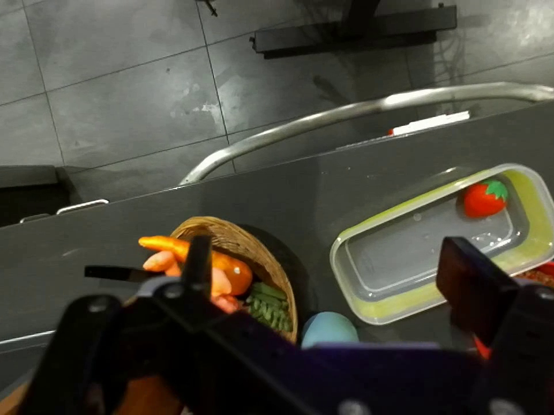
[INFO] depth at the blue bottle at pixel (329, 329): 50.1 cm
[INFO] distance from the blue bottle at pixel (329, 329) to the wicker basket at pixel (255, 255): 12.3 cm
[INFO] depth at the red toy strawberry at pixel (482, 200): 50.7 cm
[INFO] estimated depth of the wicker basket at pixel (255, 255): 49.5 cm
